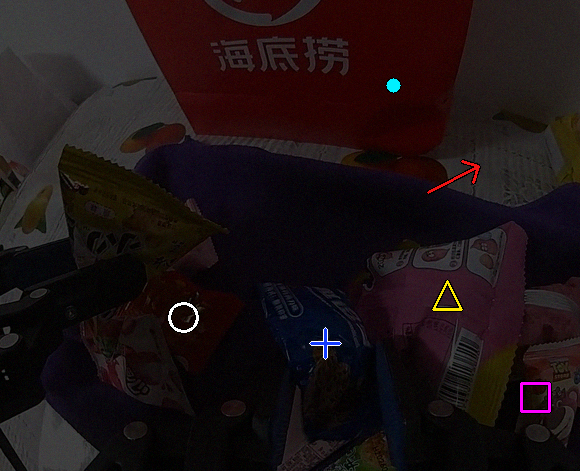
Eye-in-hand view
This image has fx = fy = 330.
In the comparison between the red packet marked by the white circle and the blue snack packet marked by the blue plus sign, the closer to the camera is the blue snack packet.
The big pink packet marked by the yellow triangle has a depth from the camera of 4 inches.
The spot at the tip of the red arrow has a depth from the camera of 9 inches.
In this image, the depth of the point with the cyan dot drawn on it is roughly 7 inches.
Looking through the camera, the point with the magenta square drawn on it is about 4 inches away.
